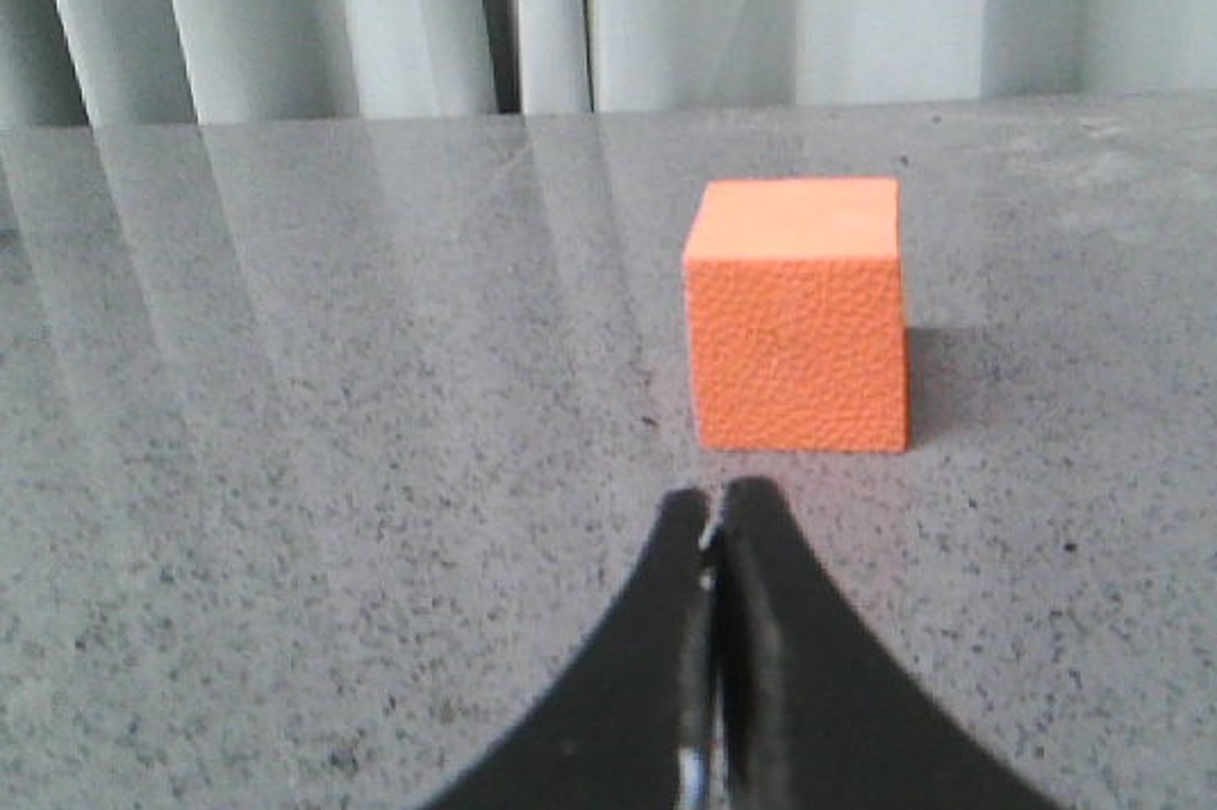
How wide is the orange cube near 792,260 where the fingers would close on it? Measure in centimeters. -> 6 cm.
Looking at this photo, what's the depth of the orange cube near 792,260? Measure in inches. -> 12 in.
